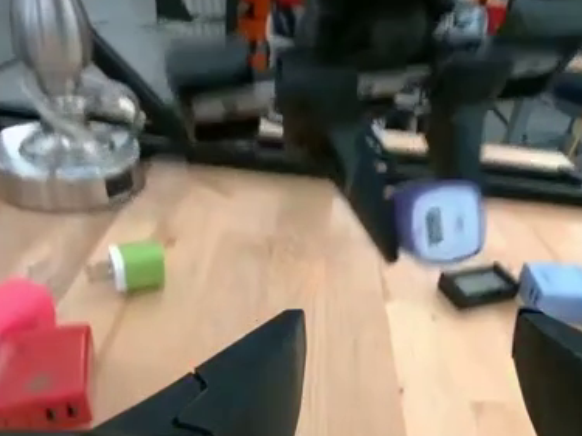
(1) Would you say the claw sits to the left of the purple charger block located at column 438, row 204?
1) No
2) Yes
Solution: 2
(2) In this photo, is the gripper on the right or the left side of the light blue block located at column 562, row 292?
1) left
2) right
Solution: 1
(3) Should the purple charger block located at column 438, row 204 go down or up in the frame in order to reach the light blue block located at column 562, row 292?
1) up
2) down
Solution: 2
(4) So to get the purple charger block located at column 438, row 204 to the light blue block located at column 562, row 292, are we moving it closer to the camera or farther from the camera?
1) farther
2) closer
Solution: 1
